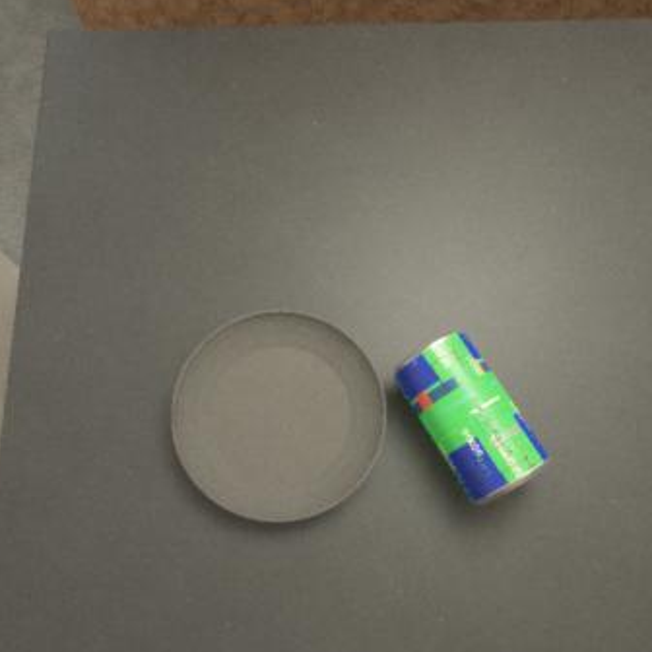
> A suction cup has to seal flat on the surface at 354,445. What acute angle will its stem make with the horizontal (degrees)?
70 deg
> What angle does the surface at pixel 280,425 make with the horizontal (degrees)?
0 deg
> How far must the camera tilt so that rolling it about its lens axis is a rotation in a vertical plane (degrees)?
71 deg
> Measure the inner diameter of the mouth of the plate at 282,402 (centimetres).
16.8 cm
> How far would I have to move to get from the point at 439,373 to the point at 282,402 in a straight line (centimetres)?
13.4 cm
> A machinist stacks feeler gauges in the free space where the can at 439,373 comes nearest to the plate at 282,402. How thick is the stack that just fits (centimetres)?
1.1 cm
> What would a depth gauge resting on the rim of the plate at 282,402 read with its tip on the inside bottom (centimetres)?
1.6 cm
